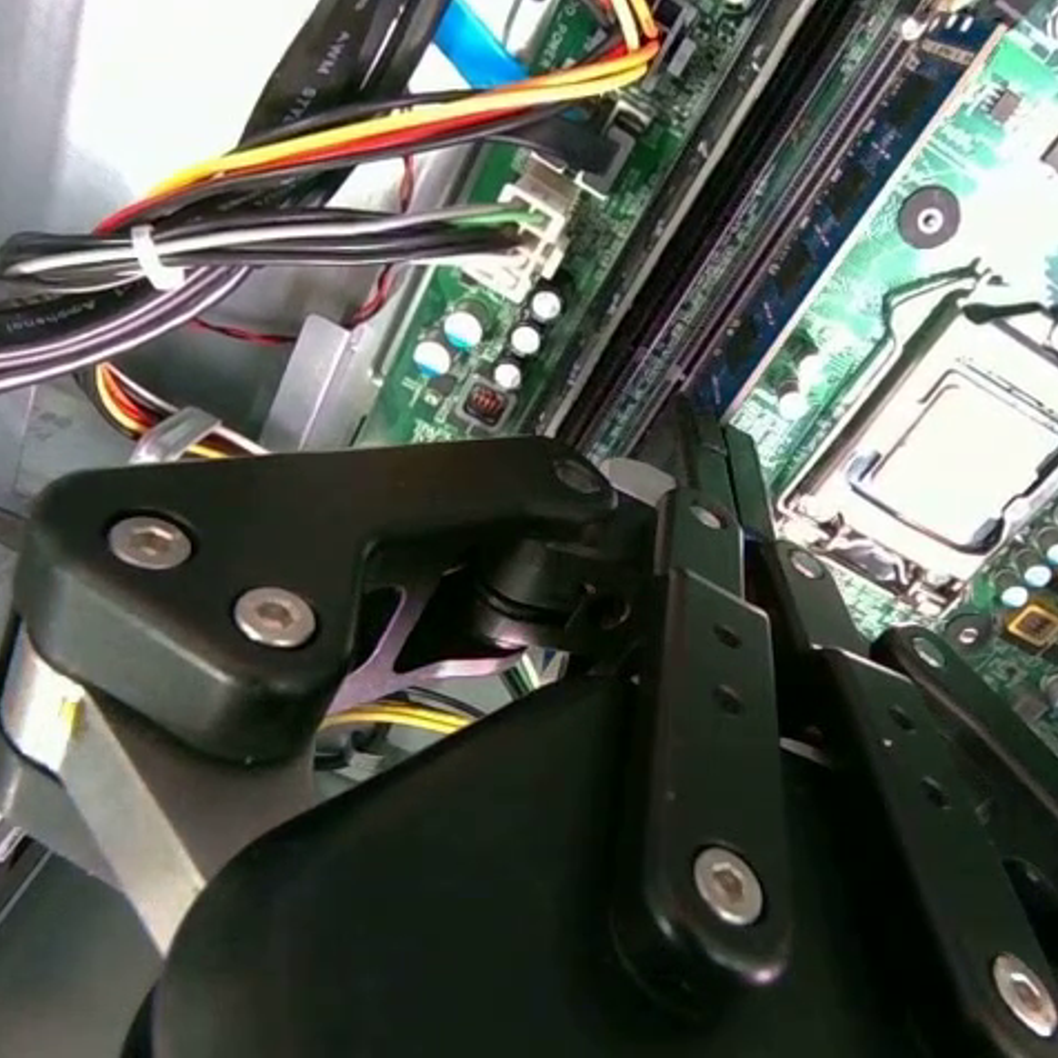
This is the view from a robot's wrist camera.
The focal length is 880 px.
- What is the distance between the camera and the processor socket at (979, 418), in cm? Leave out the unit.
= 18.8
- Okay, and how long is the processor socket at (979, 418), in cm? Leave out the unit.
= 7.1
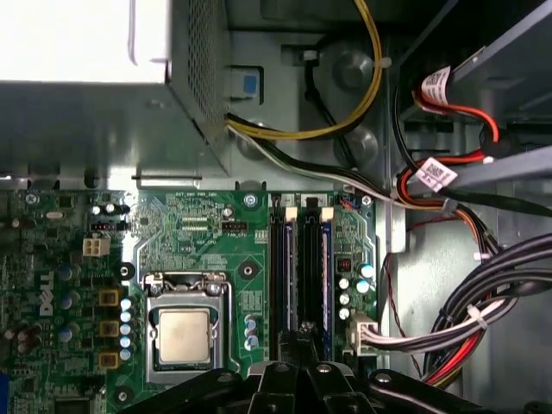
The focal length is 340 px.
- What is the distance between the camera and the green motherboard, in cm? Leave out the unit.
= 20.6
